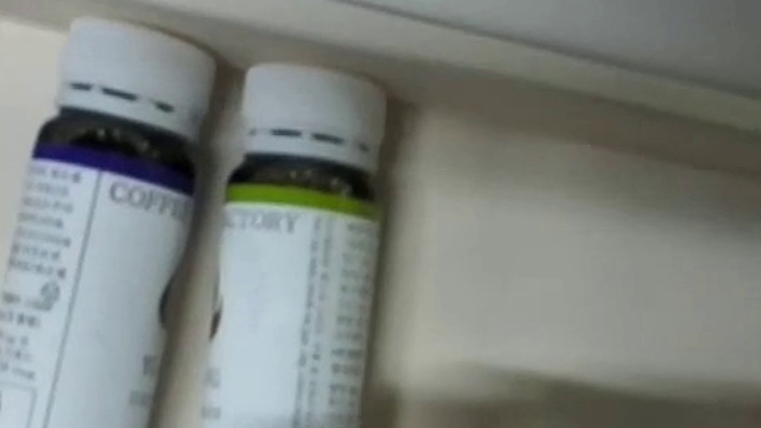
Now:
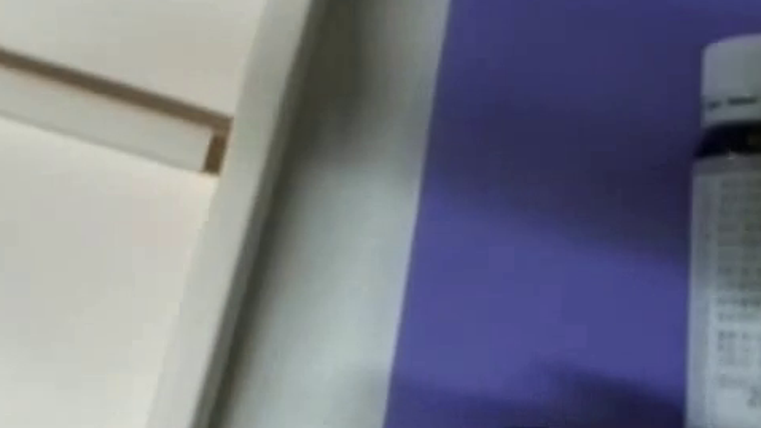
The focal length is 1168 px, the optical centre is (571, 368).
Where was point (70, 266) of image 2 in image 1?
out of view
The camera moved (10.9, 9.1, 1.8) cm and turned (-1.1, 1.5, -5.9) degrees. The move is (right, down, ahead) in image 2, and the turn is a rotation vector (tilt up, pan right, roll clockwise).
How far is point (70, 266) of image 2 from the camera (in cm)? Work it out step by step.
Match in image 1: out of view, so can't triangulate
Depth ≈ 19.2 cm
